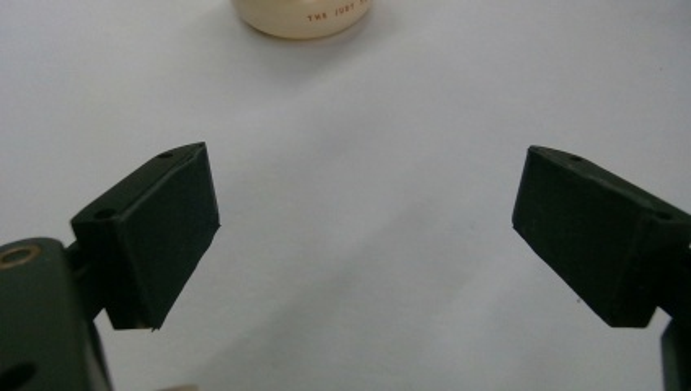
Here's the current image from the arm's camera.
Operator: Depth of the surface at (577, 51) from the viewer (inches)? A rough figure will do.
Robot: 9 inches
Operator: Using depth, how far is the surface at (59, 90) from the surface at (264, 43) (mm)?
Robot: 130 millimetres
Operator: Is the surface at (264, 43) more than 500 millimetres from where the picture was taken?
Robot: no
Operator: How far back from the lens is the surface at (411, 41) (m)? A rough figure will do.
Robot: 0.24 metres
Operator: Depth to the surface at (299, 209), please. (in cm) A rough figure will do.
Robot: 17 centimetres
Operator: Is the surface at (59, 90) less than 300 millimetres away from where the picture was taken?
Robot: yes
